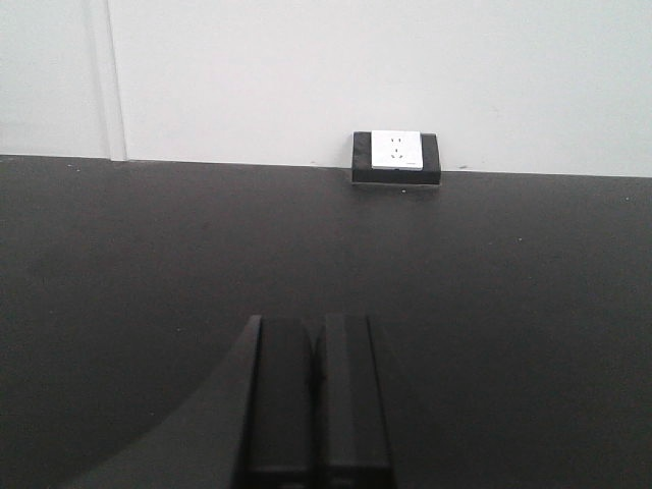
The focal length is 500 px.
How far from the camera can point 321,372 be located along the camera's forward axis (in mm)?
94

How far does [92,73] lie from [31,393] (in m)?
0.64

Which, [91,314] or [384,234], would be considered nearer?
[91,314]

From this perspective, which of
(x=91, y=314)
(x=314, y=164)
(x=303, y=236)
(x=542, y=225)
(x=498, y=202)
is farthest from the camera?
(x=314, y=164)

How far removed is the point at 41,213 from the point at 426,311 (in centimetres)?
50.4

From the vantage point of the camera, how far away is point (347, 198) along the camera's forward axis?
75.2 cm

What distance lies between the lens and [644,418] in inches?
13.72

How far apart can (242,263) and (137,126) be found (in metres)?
0.46

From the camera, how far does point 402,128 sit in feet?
2.86

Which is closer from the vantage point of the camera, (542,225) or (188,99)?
(542,225)

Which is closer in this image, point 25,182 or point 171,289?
point 171,289

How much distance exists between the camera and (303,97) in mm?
854

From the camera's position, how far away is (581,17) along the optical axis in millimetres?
777

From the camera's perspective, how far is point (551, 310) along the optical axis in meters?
0.48

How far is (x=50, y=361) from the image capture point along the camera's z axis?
1.266 ft

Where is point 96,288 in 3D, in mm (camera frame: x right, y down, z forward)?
(-208, 64, 486)

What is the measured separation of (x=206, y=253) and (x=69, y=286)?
0.14m

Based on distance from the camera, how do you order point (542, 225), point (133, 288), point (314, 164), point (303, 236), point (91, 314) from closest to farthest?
point (91, 314) < point (133, 288) < point (303, 236) < point (542, 225) < point (314, 164)

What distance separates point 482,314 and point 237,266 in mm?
249

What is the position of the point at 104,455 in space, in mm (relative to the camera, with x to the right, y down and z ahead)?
(-126, 141, 306)

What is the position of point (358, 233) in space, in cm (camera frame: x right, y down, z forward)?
(5.6, 1.5, 63.1)

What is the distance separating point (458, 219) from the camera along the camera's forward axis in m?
0.69

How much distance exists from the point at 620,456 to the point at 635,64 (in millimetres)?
700
